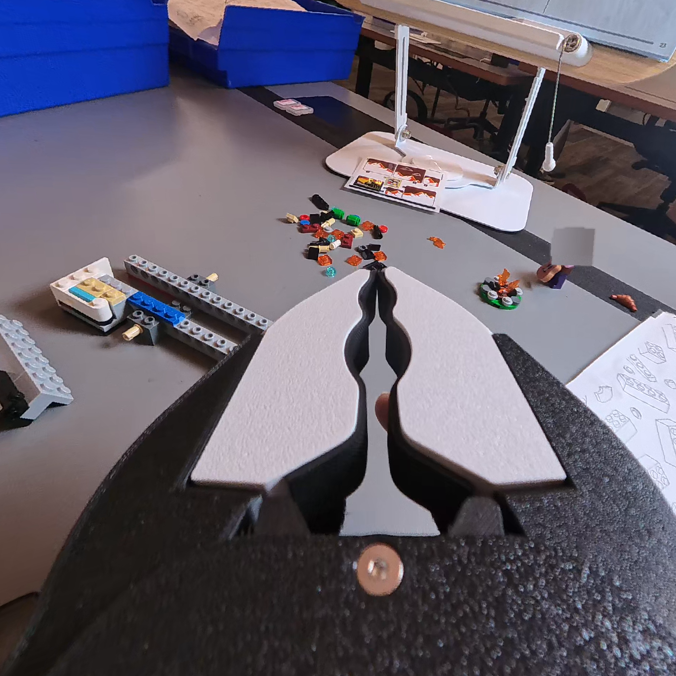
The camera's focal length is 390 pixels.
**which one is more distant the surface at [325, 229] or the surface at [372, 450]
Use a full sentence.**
Ranking the surface at [325, 229] and the surface at [372, 450] by depth, the farther comes out as the surface at [325, 229].

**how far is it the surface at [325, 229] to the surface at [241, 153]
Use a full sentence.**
The straight-line distance between the surface at [325, 229] and the surface at [241, 153] is 166 mm.

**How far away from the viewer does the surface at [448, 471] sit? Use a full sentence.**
The camera sees the surface at [448, 471] at a depth of 67 mm.

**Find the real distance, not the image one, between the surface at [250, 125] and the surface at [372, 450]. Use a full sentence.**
The straight-line distance between the surface at [250, 125] and the surface at [372, 450] is 430 mm.

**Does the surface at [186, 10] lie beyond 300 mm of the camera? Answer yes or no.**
yes

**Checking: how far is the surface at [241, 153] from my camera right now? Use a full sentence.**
Seen from the camera, the surface at [241, 153] lies at a depth of 407 mm.

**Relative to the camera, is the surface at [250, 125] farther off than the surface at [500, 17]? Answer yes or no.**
yes

